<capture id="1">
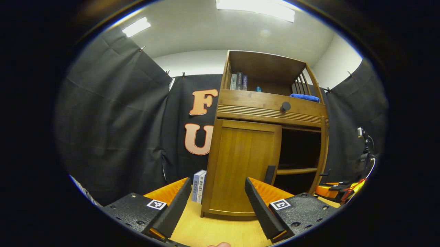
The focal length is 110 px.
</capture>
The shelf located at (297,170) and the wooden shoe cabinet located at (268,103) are 35.6cm apart.
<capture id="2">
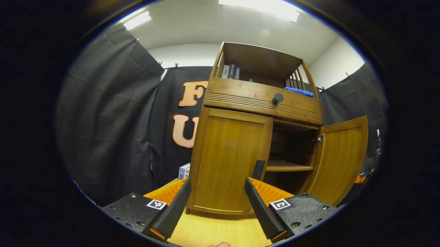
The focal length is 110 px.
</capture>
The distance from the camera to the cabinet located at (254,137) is 35.1cm.
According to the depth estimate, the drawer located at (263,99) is 36.2cm from the camera.
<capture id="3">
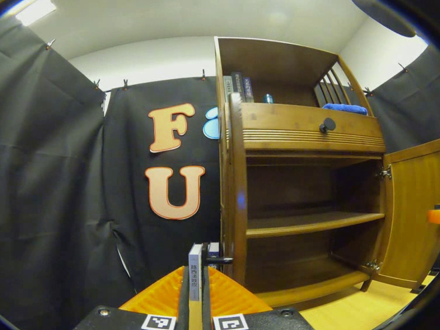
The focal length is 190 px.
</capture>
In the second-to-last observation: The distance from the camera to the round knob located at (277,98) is 32.8cm.
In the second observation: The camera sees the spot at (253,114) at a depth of 35.5cm.
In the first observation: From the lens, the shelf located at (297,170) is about 34.5cm away.
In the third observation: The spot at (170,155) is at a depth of 83.1cm.
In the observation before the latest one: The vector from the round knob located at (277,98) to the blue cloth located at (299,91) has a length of 19.3cm.
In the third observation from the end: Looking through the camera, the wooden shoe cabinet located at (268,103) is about 39.2cm away.
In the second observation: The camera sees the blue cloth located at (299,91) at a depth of 38.6cm.
